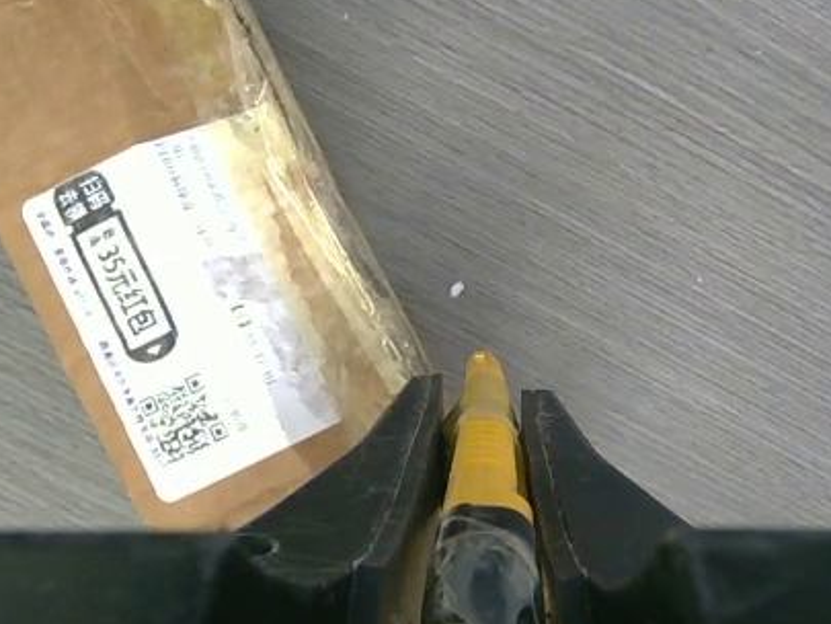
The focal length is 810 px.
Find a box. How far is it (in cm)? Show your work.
Location: (216, 304)
Edge pixels: (6, 247), (292, 103)
Size in pixels = √((292 − 6)² + (247 − 103)²) = 320 px
Real size ≈ 7.2 cm
Depth = focal length × real size ÷ size in pixels = 810 × 7.2 ÷ 320 = 18.2 cm
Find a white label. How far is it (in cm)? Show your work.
Location: (148, 243)
Edge pixels: (118, 154), (262, 456)
Size in pixels = √((262 − 118)² + (456 − 154)²) = 335 px
Real size ≈ 7.5 cm
Depth = focal length × real size ÷ size in pixels = 810 × 7.5 ÷ 335 = 18.1 cm
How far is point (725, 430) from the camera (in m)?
0.27
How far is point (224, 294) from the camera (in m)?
0.18
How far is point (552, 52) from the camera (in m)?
0.27
